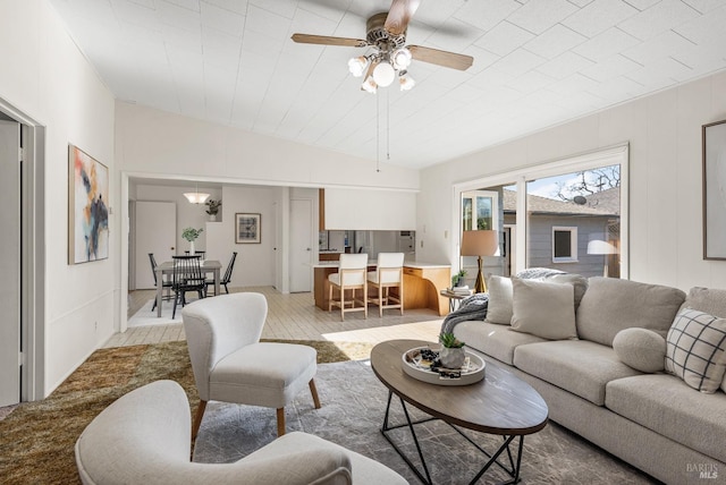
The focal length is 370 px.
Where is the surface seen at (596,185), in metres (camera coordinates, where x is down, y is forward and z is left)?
(-0.57, 3.67, -2.31)

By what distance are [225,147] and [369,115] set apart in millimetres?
2198

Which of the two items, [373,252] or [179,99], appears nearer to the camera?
[179,99]

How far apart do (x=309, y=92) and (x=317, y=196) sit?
4.33m

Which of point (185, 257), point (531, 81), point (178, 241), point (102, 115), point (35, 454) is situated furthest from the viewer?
point (178, 241)

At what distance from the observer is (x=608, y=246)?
3.54 meters

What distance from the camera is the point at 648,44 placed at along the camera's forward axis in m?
2.44

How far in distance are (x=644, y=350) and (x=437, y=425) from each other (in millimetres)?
1274

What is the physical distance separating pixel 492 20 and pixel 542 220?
2.51m

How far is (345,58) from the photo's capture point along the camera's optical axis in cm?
319

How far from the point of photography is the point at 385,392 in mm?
2848

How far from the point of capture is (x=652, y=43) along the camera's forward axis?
2.43m

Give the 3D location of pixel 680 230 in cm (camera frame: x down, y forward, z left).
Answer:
(-9, 287, -245)

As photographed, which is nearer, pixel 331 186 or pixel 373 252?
pixel 331 186

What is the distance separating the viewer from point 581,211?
3.82 metres

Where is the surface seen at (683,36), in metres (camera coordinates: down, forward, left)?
(-1.29, 2.33, -2.01)

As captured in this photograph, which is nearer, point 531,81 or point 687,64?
point 687,64

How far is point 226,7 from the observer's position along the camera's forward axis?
2.63m

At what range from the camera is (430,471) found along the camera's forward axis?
1874 millimetres

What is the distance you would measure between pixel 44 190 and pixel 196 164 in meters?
2.46

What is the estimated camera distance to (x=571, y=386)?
2.20 m

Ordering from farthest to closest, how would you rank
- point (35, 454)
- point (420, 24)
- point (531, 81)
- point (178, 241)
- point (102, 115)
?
point (178, 241)
point (102, 115)
point (531, 81)
point (420, 24)
point (35, 454)

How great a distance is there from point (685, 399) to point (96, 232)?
4.77 m
